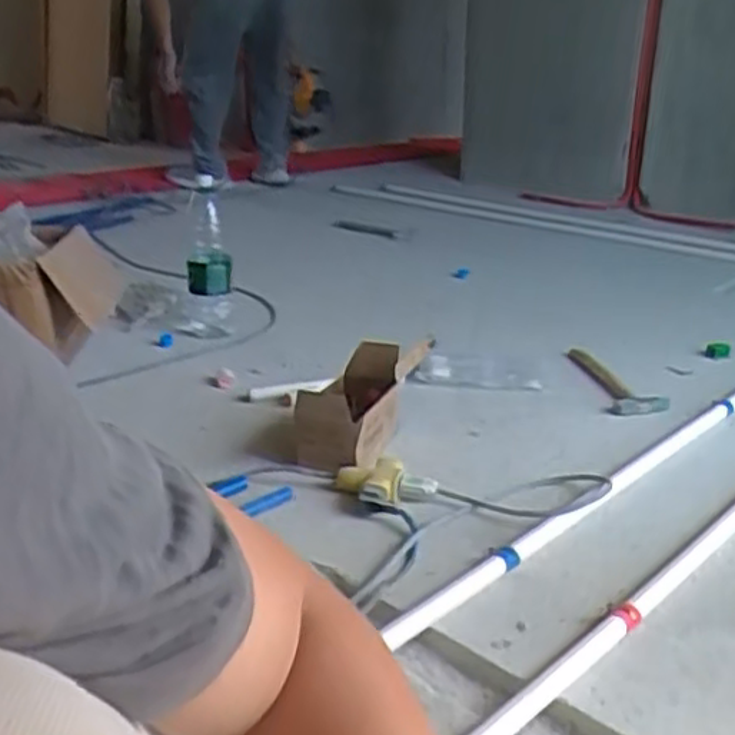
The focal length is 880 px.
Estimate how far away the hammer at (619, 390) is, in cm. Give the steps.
Opposite edges: (565, 353), (665, 410)
True span across the view ≈ 21.7 cm
Apparent span = sqrt((665 - 565)^2 + (410 - 353)^2) = 115 px
Distance from the camera = focal length * true span / apparent span = 880 * 21.7 / 115 = 166.1 cm
